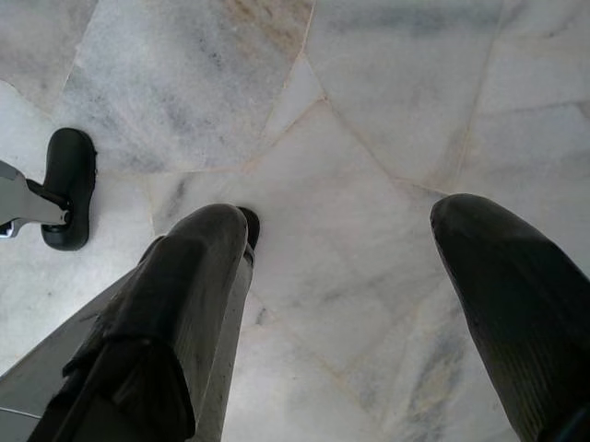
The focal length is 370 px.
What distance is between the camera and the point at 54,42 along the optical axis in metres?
0.58

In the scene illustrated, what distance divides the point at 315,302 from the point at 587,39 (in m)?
0.67

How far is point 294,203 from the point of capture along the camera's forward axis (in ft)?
2.10

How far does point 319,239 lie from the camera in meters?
0.65

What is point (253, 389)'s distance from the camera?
0.67 meters

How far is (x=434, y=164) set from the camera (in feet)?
2.15

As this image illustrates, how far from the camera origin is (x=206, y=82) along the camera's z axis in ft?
1.99

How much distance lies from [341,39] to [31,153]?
1.777 feet

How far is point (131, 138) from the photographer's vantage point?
608 mm

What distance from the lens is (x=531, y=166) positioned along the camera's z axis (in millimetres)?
676

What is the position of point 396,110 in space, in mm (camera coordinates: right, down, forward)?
(174, -187, 639)

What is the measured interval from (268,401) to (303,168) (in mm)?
426

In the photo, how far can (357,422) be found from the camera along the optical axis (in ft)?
2.28

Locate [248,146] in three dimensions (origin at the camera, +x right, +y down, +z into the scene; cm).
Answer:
(-7.9, -12.0, 62.3)

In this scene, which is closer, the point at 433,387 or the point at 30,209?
the point at 30,209

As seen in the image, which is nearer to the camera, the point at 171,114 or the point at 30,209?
the point at 30,209

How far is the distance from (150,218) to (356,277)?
370mm

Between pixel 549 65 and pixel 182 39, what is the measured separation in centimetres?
64.1

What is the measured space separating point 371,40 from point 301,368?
0.59 m

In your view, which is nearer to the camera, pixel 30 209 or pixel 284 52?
pixel 30 209

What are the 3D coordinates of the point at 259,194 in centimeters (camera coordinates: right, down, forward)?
(-6.2, -4.0, 63.4)
